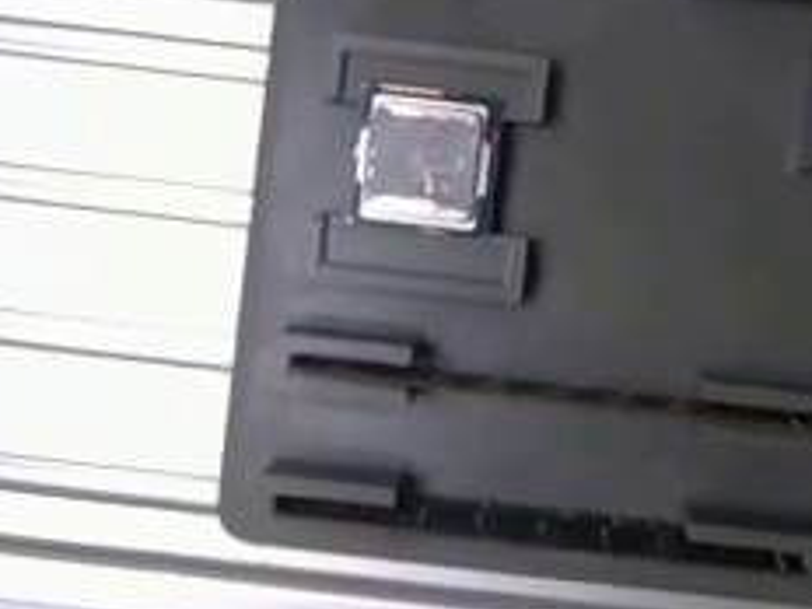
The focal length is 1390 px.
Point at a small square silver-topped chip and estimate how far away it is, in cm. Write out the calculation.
Location: (421, 148)
Edge pixels: (354, 154), (490, 166)
Size in pixels = √((490 − 354)² + (166 − 154)²) = 137 px
Physical size ≈ 3.5 cm
Distance from the camera = focal length × physical size ÷ size in pixels = 1390 × 3.5 ÷ 137 = 35.5 cm
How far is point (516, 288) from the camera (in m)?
0.36
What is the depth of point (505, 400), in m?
0.36
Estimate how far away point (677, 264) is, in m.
0.37
